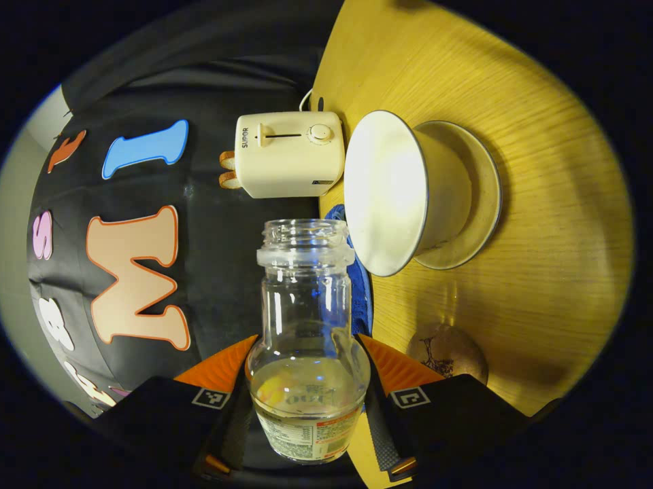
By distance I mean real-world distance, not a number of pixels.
d(pixel (239, 96), pixel (322, 188)) - 16 in
pixel (141, 258) depth - 14 in
closer to viewer pixel (298, 146) vs pixel (381, 384) - pixel (381, 384)
